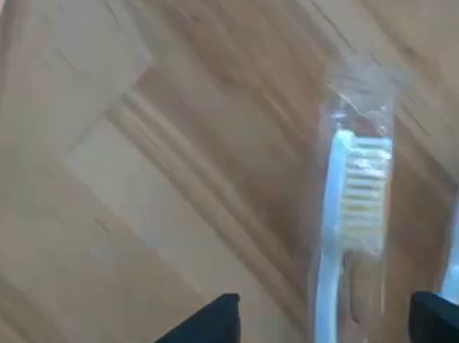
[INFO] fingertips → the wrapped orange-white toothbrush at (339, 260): 16 mm
